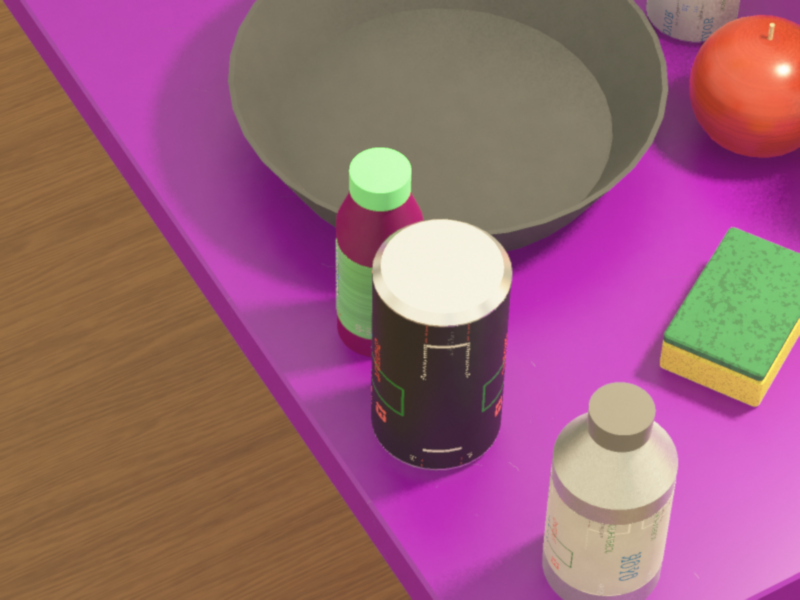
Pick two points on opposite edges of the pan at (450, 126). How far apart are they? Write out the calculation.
Physical span ≈ 22.4 cm
Endpoints: (240, 126), (658, 126)
Span in pixels = 658 − 240 = 418 px
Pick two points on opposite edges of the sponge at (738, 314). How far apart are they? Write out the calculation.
Physical span ≈ 5.9 cm
Endpoints: (692, 288), (792, 345)
Span in pixels = √((792 − 692)² + (345 − 288)²) = 115 px
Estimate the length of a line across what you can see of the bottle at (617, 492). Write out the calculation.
Physical span ≈ 5.7 cm
Endpoints: (549, 486), (672, 498)
Span in pixels = √((672 − 549)² + (498 − 486)²) = 124 px
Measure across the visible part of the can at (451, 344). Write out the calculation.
Physical span ≈ 6.5 cm
Endpoints: (371, 343), (506, 345)
Span in pixels = √((506 − 371)² + (345 − 343)²) = 135 px
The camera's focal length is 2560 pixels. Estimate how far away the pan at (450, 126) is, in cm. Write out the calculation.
Depth = focal length × physical span ÷ span in pixels = 2560 × 22.4 ÷ 418 = 137.2 cm
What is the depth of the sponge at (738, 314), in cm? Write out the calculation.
Depth = focal length × physical span ÷ span in pixels = 2560 × 5.9 ÷ 115 = 131.3 cm
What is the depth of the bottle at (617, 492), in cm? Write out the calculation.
Depth = focal length × physical span ÷ span in pixels = 2560 × 5.7 ÷ 124 = 117.7 cm
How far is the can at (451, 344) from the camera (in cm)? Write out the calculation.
Depth = focal length × physical span ÷ span in pixels = 2560 × 6.5 ÷ 135 = 123.3 cm
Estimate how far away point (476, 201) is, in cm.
139.1
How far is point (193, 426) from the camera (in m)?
2.197
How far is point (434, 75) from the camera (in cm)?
145.2
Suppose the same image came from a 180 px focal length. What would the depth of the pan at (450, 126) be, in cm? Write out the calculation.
Depth = focal length × physical span ÷ span in pixels = 180 × 22.4 ÷ 418 = 9.6 cm
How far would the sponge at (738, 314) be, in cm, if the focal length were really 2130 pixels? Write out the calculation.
Depth = focal length × physical span ÷ span in pixels = 2130 × 5.9 ÷ 115 = 109.3 cm
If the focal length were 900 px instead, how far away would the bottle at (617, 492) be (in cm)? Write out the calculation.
Depth = focal length × physical span ÷ span in pixels = 900 × 5.7 ÷ 124 = 41.4 cm
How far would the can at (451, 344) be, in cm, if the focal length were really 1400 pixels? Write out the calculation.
Depth = focal length × physical span ÷ span in pixels = 1400 × 6.5 ÷ 135 = 67.4 cm
